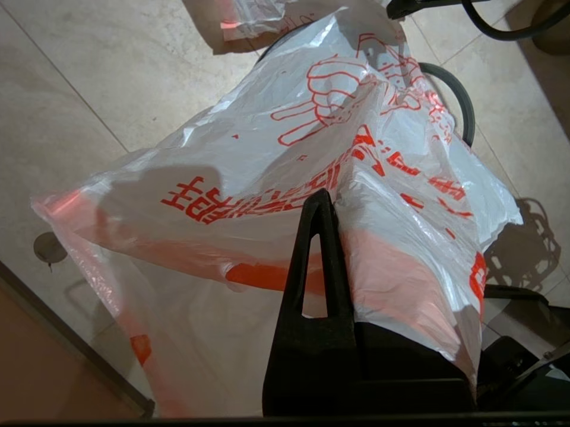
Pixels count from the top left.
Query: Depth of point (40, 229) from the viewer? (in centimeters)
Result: 72.8cm
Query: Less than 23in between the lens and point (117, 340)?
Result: Nope
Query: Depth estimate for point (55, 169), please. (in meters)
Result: 0.718m
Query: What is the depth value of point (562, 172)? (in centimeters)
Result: 87.9cm
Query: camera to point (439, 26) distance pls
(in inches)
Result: 31.1in
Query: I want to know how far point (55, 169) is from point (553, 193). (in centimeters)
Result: 106.0cm
